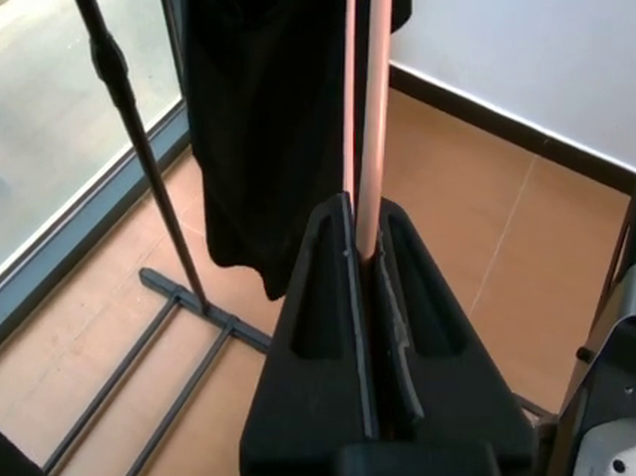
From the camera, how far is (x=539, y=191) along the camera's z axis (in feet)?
5.517

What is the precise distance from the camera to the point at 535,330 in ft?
4.608

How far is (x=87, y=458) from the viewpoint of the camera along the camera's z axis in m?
1.128

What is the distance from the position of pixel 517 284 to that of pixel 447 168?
491 mm

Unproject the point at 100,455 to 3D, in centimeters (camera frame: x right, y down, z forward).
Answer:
(-50.7, 50.9, 113.2)

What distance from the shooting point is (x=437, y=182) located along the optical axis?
1.709 meters

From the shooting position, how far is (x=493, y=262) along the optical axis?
153.2 cm

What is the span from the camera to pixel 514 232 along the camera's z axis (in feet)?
5.226

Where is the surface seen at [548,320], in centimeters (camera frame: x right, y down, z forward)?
(68.2, 24.3, 142.3)

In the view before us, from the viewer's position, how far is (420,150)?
1788 millimetres

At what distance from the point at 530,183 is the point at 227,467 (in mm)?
1338

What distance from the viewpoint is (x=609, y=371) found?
369 millimetres

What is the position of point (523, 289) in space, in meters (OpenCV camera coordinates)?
(0.630, 0.157, 1.479)

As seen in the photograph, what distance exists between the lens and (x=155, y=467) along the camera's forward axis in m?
1.125
